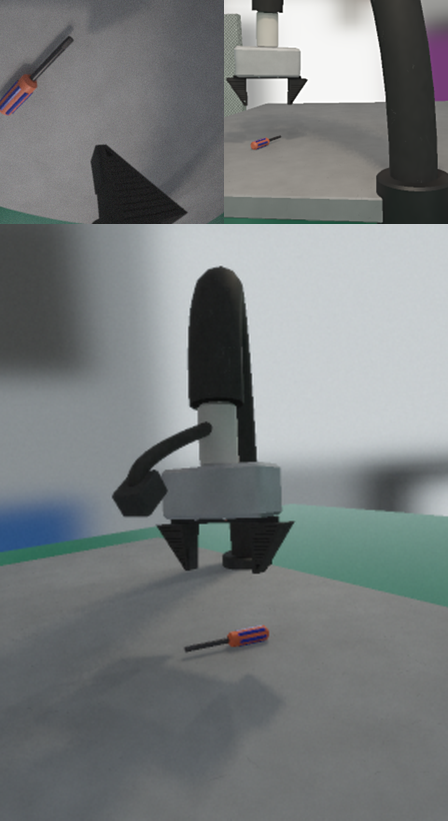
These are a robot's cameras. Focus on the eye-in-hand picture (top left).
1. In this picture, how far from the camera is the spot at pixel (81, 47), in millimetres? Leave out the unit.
165
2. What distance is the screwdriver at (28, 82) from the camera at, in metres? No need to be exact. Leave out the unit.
0.16
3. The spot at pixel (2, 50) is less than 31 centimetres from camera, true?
yes
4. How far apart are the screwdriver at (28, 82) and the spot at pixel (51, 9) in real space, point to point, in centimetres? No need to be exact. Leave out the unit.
6
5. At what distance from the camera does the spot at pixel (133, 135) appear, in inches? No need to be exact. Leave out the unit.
10
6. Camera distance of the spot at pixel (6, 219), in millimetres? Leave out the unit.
1692
